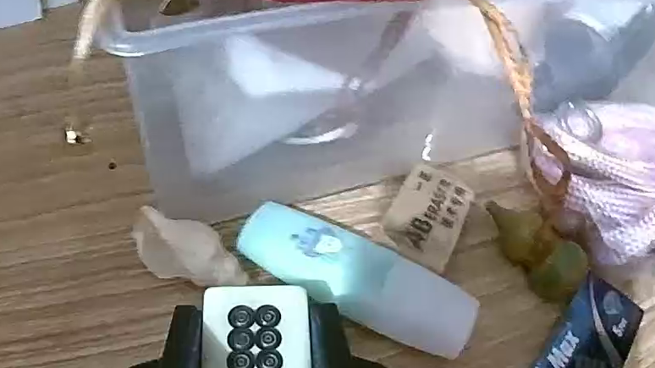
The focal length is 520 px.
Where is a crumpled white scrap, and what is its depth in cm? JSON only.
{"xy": [185, 245], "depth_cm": 14.3}
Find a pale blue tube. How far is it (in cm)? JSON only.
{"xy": [357, 277], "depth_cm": 13.7}
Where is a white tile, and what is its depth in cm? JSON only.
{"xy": [257, 355], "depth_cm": 10.9}
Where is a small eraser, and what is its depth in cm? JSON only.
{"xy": [433, 211], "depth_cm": 15.7}
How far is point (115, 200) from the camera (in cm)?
16.9
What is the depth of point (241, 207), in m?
0.16
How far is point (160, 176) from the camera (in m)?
0.14
